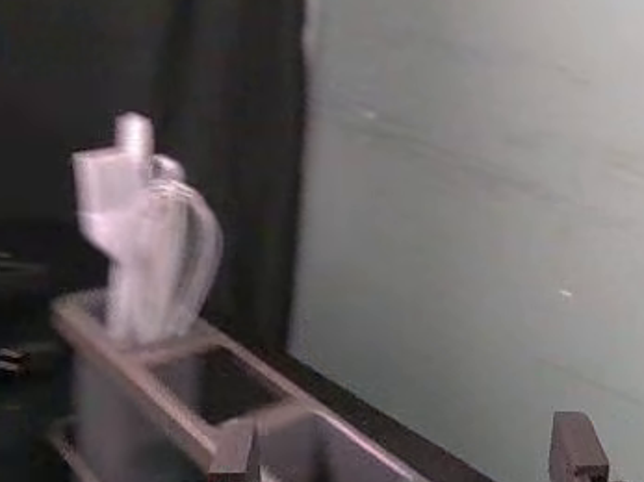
* **the spot at (411, 173) distance from lens:** 953mm.
* **the spot at (526, 110) depth from viewpoint:** 818mm.
* **distance from camera to the spot at (513, 291):** 877mm.
* **closer: the spot at (277, 310) or the spot at (47, 238):** The spot at (47, 238).
* **est. distance the spot at (47, 238) to the spot at (513, 291):** 574mm.
